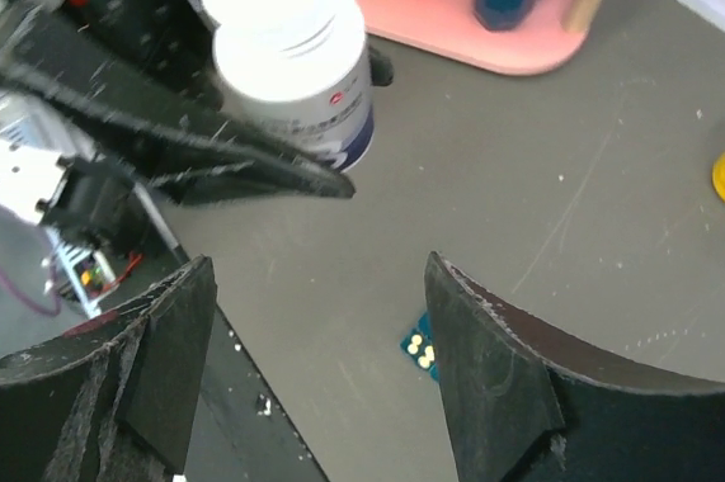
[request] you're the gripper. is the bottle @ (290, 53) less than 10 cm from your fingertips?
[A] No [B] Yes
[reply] B
